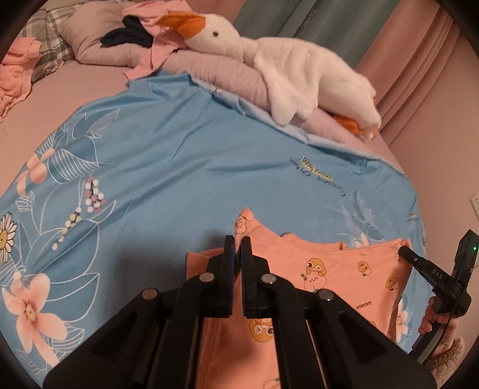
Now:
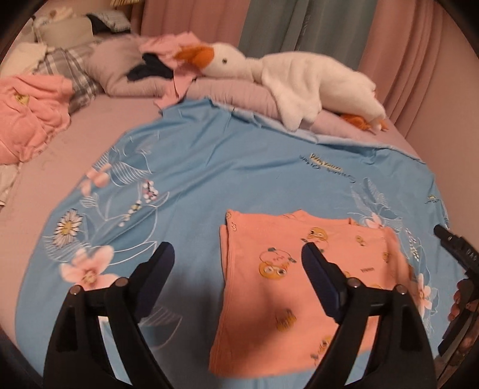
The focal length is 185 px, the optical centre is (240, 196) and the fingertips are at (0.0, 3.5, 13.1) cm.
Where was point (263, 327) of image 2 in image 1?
out of view
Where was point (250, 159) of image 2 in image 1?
[229, 157]
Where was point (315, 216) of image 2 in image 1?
[307, 241]
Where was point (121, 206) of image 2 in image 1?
[58, 214]
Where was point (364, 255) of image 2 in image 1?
[361, 288]
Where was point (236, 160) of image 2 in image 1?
[212, 158]
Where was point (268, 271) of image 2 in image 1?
[257, 331]
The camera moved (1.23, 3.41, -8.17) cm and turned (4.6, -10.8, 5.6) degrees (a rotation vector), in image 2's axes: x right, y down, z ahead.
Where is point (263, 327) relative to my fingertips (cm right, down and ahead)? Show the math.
Same point in image 1: out of view, so can't triangulate
Depth ≈ 15.5 cm
Right of the camera ≈ 2.4 cm
Down from the camera ≈ 13.7 cm
Offset = (right, down, depth) - fingertips = (2.4, 13.7, 15.5) - (0.0, 3.5, 13.1) = (2.4, 10.2, 2.4) cm
Is that point where the fingertips would close? no
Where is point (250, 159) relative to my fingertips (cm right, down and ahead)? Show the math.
Same point in image 1: (229, 157)
Lens distortion: too large to triangulate
Depth ≈ 34.9 cm
Right of the camera ≈ 2.0 cm
Down from the camera ≈ -7.1 cm
Offset = (right, down, depth) - fingertips = (2.0, -7.1, 34.9) - (0.0, 3.5, 13.1) = (2.0, -10.6, 21.8) cm
Is that point where the fingertips would close? no
